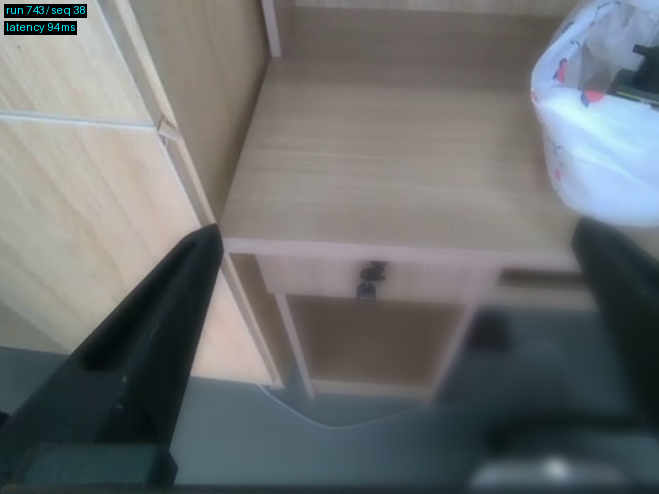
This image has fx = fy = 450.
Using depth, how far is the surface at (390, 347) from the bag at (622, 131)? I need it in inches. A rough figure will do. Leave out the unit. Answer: 29
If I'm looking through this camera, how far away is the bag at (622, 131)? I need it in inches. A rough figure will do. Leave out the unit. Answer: 17
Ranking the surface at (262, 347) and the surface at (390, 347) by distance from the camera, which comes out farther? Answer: surface at (390, 347)
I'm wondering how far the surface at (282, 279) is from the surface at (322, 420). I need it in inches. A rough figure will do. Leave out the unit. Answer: 24
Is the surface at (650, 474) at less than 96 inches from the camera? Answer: yes
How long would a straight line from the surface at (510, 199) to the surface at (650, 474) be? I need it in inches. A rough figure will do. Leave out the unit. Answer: 35
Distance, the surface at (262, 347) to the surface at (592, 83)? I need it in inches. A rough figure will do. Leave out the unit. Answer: 27
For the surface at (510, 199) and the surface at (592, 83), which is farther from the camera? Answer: surface at (592, 83)
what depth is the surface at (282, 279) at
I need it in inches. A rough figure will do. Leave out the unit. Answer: 23
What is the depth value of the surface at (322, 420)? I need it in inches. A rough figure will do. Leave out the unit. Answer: 42
